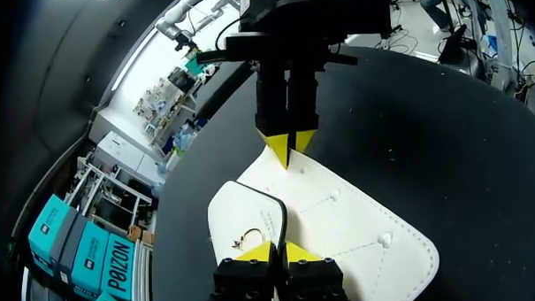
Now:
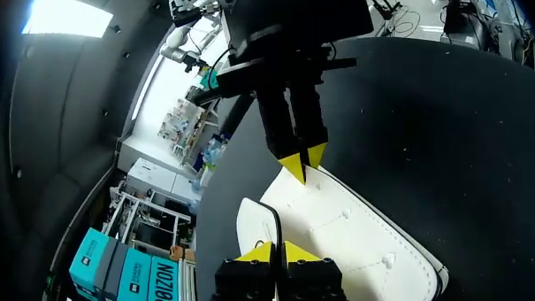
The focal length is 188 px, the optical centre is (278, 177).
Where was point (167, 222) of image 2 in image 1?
[128, 201]
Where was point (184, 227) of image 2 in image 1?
[144, 208]
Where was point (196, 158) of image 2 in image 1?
[167, 140]
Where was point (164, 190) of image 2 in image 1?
[130, 168]
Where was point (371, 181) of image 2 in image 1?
[354, 174]
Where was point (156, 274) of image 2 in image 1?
[111, 253]
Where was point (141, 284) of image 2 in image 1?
[96, 261]
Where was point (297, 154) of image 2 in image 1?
[286, 135]
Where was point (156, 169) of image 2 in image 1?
[125, 145]
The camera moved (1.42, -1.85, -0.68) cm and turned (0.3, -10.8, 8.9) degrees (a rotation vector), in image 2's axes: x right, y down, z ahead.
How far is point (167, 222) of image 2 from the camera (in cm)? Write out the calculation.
Same point in image 1: (128, 201)
Lens distortion: too large to triangulate
Depth ≈ 313.2 cm
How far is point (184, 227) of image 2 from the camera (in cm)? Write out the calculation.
Same point in image 1: (144, 208)
Lens distortion: too large to triangulate
Depth ≈ 340.2 cm
